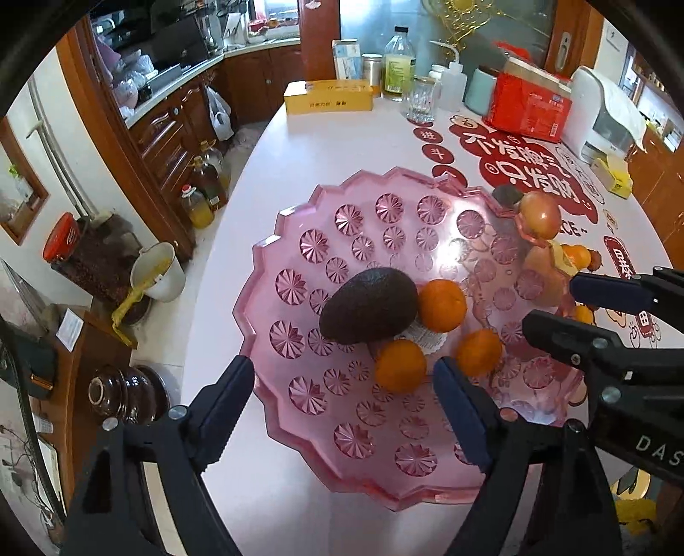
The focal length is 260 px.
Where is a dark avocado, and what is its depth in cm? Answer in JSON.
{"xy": [368, 311], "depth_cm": 18.5}
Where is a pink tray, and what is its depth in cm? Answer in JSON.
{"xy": [299, 402], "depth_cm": 15.5}
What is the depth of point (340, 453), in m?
0.135
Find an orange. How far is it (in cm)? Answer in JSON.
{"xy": [401, 365], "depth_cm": 17.9}
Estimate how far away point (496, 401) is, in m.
0.169
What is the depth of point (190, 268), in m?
1.164
